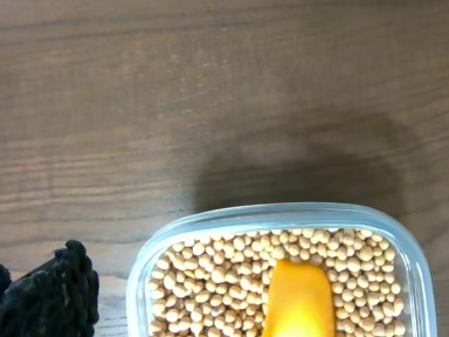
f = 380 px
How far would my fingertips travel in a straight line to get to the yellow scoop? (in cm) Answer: 10.9
